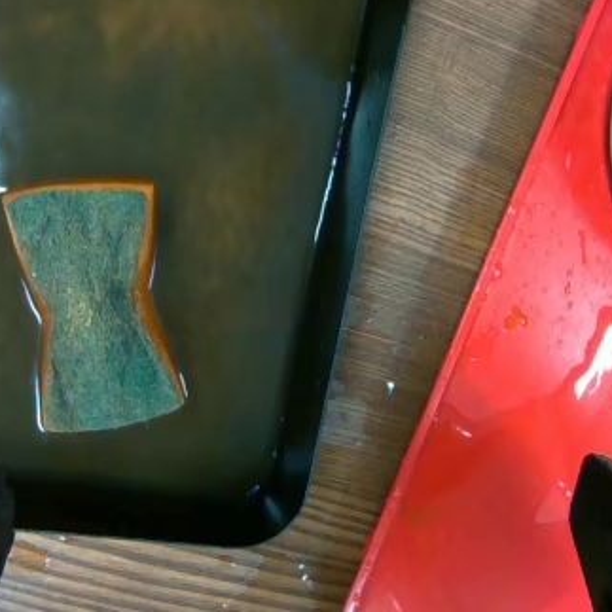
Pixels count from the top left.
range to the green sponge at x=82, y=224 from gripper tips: 15.6 centimeters
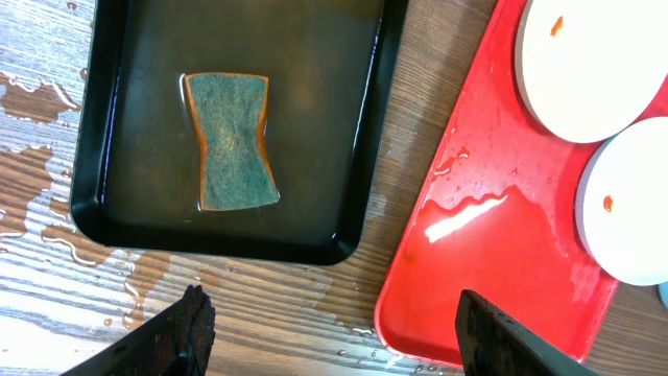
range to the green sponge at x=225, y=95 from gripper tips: 17.4 centimeters
